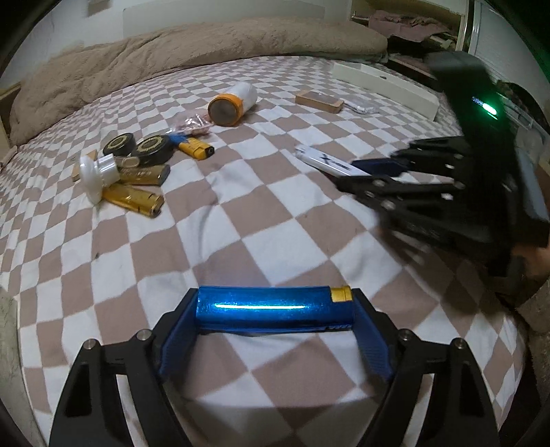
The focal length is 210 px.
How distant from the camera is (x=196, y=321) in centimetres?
9.6

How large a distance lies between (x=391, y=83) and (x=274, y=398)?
2.074 feet

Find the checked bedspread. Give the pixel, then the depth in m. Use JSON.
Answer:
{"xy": [241, 220], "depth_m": 0.144}

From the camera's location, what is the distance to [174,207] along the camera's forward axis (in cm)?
15.3

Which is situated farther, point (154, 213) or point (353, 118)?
point (353, 118)

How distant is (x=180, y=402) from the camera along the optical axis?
2.90 inches

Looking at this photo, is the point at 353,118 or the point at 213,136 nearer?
the point at 213,136

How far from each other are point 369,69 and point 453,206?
80.0 centimetres

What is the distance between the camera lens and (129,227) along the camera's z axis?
5.53 inches

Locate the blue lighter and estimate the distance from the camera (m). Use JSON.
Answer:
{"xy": [273, 310], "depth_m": 0.099}

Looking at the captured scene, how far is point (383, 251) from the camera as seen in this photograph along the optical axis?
131 millimetres

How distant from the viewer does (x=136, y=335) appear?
68 millimetres

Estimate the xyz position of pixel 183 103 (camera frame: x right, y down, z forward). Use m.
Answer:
(-0.156, -0.232, 0.291)

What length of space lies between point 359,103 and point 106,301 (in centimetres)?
47.1

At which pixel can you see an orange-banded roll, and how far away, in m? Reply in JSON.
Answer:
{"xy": [232, 103], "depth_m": 0.209}

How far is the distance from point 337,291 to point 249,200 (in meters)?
0.09

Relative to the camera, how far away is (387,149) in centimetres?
21.9

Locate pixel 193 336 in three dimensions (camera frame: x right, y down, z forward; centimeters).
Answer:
(-4.0, 5.0, 9.2)

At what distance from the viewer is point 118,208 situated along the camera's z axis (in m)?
0.15
